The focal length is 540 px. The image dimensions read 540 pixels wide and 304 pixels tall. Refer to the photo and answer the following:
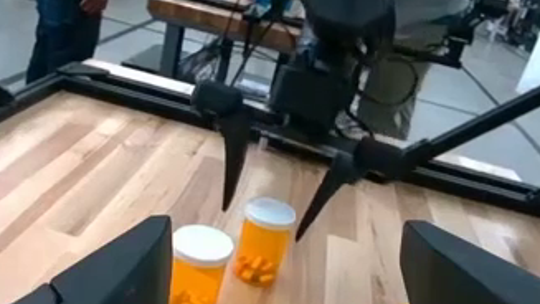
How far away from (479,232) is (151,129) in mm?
442

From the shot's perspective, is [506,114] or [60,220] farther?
[506,114]

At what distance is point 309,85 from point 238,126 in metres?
0.070

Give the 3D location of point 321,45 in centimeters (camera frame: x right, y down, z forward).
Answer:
(4.2, -8.9, 44.9)

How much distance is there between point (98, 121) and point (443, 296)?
0.670 m

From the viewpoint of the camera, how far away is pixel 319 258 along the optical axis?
0.527 m

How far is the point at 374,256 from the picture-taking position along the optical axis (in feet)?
1.810

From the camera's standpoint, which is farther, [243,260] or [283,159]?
[283,159]

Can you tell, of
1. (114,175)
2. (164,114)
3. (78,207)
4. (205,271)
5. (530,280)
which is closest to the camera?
(530,280)

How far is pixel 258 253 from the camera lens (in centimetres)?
45.3

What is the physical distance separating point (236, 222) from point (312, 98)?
0.582ft

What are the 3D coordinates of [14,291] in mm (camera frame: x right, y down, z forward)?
(-188, 103, 383)

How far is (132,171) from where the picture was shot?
0.600 m

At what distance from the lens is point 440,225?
658 millimetres

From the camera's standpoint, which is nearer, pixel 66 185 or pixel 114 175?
pixel 66 185

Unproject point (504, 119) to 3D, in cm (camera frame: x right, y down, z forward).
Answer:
(31.3, -4.3, 72.9)

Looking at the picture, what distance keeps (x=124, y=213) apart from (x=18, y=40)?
3633mm

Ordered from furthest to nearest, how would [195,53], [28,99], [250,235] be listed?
[195,53]
[28,99]
[250,235]

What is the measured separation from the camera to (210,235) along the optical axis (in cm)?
39.3

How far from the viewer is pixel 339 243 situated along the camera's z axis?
1.837 feet

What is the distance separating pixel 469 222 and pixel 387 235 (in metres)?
0.144

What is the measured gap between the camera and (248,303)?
437 mm

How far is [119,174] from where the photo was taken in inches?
23.15
